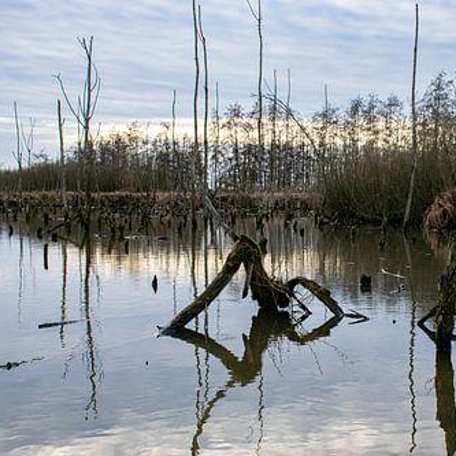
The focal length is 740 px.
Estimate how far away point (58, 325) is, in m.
4.945
